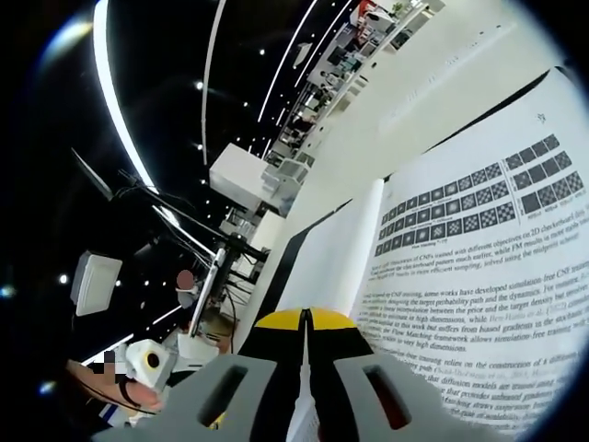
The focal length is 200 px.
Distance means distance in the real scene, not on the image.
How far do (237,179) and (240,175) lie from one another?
0.390ft

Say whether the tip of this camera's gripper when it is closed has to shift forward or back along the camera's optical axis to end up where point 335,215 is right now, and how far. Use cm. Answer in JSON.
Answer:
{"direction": "forward", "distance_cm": 10.5}

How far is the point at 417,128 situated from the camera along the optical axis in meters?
0.151

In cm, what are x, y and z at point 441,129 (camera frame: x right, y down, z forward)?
(11.3, -7.8, 11.3)

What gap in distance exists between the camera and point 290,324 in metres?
0.085

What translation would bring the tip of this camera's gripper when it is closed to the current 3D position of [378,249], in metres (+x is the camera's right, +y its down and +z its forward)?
(0.043, -0.047, -0.012)

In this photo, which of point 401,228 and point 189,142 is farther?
point 189,142

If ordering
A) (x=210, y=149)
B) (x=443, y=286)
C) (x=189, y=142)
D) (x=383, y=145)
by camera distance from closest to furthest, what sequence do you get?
(x=443, y=286), (x=383, y=145), (x=189, y=142), (x=210, y=149)

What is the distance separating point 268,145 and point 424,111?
18.846 feet

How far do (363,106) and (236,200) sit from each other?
467.1 cm

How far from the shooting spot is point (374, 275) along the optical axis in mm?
104

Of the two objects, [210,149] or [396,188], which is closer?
[396,188]

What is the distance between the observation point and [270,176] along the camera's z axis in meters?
3.785

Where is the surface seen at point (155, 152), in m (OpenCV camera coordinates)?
(-2.432, -1.199, 2.356)

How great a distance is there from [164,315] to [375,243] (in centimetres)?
578.8

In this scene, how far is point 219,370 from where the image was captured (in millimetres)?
46

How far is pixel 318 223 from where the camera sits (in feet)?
0.958

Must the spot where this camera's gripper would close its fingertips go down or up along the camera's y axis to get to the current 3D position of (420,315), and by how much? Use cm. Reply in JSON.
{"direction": "up", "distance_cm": 2.5}

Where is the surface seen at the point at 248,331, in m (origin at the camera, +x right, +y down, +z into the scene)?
(-0.107, 0.213, 0.339)

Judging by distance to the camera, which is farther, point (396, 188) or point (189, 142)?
point (189, 142)

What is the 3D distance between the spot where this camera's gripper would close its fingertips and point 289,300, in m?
0.107

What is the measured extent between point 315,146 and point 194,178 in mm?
3091

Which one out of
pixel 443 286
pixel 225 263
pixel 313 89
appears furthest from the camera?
pixel 313 89

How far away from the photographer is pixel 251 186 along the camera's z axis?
4.309 meters

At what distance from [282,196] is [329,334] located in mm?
4237

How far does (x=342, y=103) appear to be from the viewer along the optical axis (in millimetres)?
2376

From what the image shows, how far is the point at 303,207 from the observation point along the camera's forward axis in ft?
1.522
